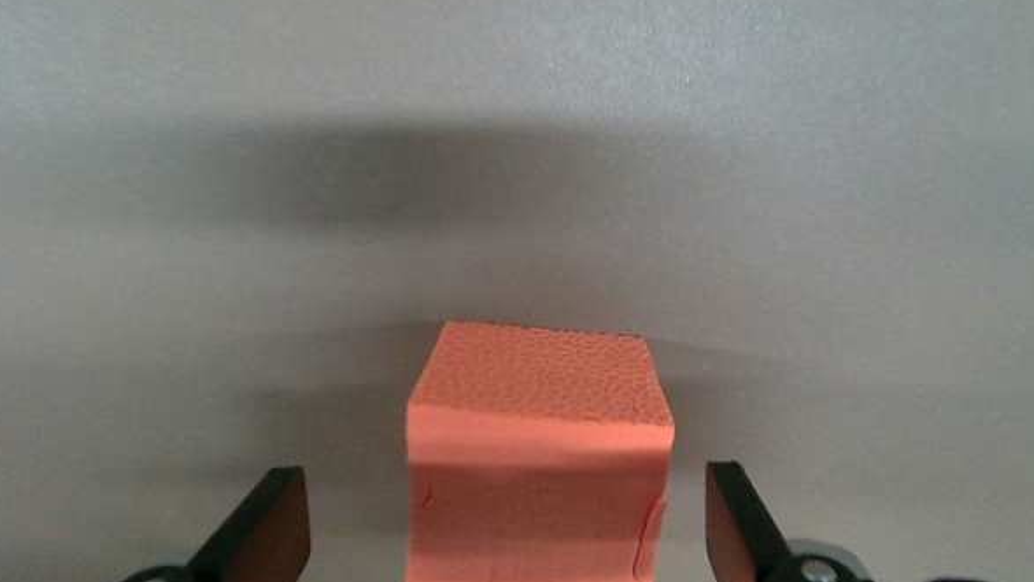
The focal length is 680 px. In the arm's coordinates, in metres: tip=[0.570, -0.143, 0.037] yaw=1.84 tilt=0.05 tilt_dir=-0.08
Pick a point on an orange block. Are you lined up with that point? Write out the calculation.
Orange block: pixel (535, 495)
Spot straight below the gripper: (508, 479)
Offset right in the image ≈ 0.007 m
Offset up in the image ≈ 0.000 m
Image right, in the arm's axes = (cos(yaw), sin(yaw)) = (cos(1.84), sin(1.84)) = (-0.266, 0.964)
Image up, in the arm's axes = (-sin(yaw), cos(yaw)) = (-0.964, -0.266)
Move = offset right * image right + offset up * image up = 0.007 * (-0.266, 0.964) + 0.000 * (-0.964, -0.266) = (-0.002, 0.007) m
New position = tip + move = (0.570, -0.143) + (-0.002, 0.007) = (0.568, -0.136) m
Length of the move = sqrt((-0.002)^2 + 0.007^2) = 0.007 m
Lined up (within 0.02 m)? 0.007 < 0.02, so yes
